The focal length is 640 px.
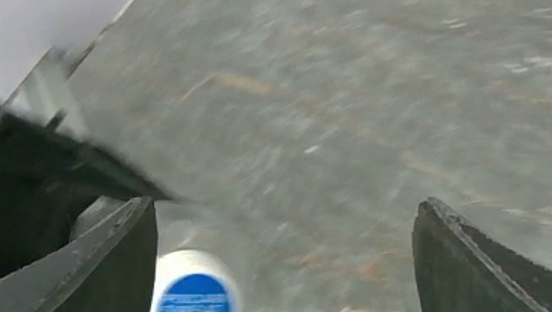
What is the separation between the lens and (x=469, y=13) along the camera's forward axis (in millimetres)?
417

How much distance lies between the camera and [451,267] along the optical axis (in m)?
0.112

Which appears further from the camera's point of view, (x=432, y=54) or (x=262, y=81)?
(x=262, y=81)

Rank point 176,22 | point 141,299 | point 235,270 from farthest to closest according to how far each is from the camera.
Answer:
point 176,22 > point 235,270 > point 141,299

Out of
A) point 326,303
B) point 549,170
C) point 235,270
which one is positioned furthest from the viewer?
point 326,303

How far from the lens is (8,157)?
0.239 m

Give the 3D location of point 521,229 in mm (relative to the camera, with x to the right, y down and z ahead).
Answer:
(132, 39, 336)

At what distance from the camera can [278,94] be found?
0.502 metres

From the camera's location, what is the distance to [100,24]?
0.809m

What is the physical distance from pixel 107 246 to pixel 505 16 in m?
0.353

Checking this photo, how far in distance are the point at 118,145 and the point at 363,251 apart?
0.310 meters

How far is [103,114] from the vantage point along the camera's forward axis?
0.654 meters

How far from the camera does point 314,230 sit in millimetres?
423

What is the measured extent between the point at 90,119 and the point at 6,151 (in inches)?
17.36

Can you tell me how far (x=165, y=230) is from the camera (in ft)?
0.774

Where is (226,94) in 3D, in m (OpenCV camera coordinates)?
(-0.041, -0.053, 0.542)

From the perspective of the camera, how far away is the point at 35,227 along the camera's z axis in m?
0.292

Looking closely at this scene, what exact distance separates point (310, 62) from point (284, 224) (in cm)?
13.4

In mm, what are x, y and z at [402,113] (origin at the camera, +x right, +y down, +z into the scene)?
(84, -28, 417)

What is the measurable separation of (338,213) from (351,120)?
68 millimetres

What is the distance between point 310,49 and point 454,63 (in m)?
0.131

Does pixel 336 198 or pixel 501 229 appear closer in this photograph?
pixel 501 229
